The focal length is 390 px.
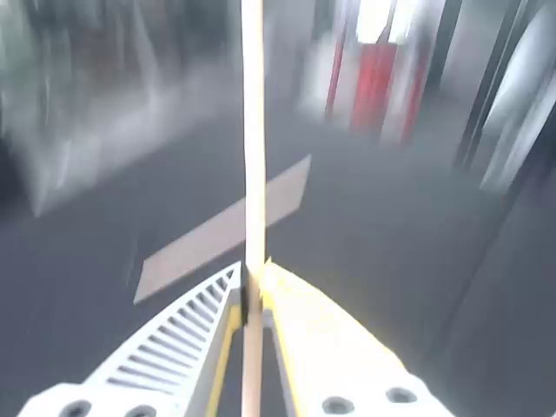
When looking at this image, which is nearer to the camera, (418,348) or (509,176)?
(418,348)

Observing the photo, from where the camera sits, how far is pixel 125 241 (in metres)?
0.36

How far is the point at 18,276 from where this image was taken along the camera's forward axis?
33.8 centimetres

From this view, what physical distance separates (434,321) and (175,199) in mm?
254

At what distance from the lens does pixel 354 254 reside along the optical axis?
0.34 meters

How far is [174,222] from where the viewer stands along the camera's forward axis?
0.37m

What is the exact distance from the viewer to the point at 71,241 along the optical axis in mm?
362

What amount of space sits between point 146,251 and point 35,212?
0.426 ft

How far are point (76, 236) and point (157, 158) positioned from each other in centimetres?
11.7

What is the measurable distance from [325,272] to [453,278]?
0.342 ft

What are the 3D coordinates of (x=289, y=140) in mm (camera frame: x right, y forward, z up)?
(24, 443, 72)

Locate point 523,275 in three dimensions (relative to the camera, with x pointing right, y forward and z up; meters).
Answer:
(0.209, 0.324, -0.059)

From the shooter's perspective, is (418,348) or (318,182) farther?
(318,182)

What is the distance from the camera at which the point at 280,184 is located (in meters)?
0.40

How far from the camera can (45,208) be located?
389mm

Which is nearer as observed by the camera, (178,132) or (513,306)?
(513,306)

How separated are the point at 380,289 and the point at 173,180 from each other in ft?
0.75

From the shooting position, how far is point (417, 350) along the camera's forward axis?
0.29 meters

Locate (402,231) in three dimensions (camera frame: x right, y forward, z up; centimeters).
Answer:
(12.1, 35.6, -2.5)

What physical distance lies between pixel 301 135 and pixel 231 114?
97mm

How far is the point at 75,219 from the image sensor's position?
379 mm
